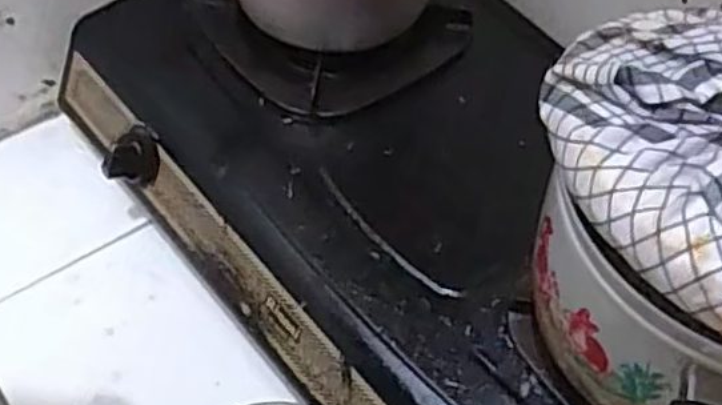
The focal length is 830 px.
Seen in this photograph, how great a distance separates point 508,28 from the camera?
762mm

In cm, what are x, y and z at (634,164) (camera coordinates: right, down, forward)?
(12.7, -1.7, 37.6)

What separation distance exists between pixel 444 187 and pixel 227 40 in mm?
236

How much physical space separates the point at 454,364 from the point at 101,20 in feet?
1.51

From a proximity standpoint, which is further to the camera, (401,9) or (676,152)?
(401,9)

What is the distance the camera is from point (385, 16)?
69.2 cm

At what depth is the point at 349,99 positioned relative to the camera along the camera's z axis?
0.73 meters

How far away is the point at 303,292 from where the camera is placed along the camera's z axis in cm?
62.7

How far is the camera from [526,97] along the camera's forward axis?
71.2cm

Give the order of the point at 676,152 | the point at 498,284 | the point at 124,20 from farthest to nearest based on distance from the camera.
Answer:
1. the point at 124,20
2. the point at 498,284
3. the point at 676,152

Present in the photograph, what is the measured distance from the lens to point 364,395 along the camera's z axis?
1.944ft

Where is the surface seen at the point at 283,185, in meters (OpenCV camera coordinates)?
(-0.060, -0.011, 0.672)

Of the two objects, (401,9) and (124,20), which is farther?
(124,20)

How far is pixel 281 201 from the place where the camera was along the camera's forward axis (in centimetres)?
66.2

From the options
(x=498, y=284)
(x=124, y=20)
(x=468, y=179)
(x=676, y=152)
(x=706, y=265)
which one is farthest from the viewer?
(x=124, y=20)

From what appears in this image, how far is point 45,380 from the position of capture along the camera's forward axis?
27.72 inches

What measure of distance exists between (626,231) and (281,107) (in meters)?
0.41

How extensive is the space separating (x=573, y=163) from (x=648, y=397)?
5.99 inches

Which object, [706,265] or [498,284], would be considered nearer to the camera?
[706,265]

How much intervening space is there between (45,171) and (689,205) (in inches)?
25.89

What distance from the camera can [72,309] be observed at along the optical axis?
74.7 centimetres

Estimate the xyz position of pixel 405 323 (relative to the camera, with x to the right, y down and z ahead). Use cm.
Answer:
(3.3, 8.9, 59.5)

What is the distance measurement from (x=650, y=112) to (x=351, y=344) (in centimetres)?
29.1
